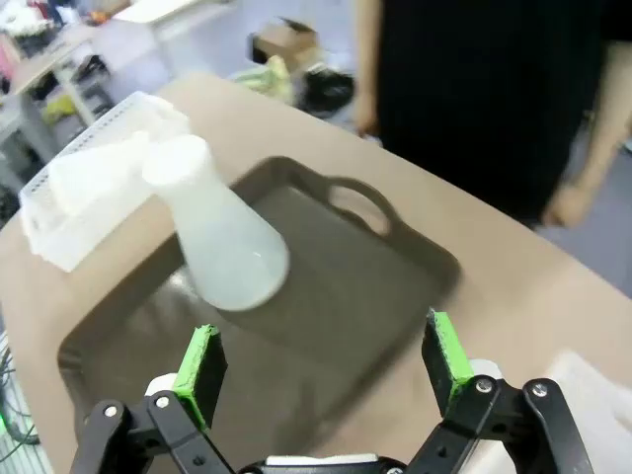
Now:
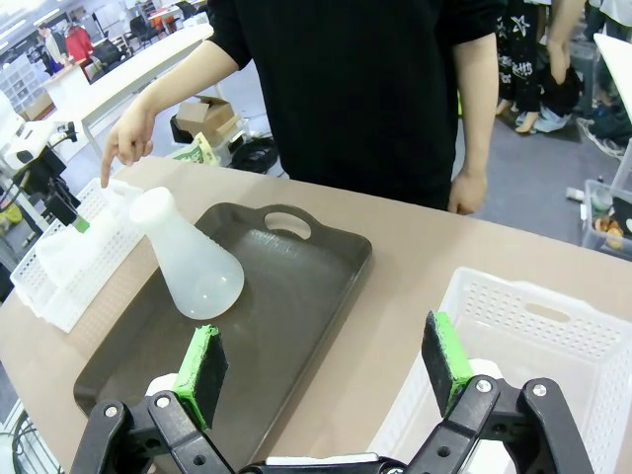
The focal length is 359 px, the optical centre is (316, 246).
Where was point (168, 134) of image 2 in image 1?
[243, 49]
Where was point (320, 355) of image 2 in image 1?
[359, 399]
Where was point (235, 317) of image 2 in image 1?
[266, 315]
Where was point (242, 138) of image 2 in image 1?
[320, 71]
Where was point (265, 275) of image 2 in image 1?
[315, 267]
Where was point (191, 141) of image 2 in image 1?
[264, 62]
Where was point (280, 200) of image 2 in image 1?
[355, 173]
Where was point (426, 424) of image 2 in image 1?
out of view
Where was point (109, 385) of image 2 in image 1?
[100, 357]
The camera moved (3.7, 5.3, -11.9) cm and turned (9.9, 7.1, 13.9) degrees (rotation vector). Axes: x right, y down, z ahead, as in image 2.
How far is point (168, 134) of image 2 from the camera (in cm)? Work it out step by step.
In image 1: (243, 49)
Lens distortion: too large to triangulate
Depth ~ 290.2 cm
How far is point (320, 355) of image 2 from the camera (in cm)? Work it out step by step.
In image 1: (359, 399)
Lens distortion: too large to triangulate
Depth ~ 39.7 cm
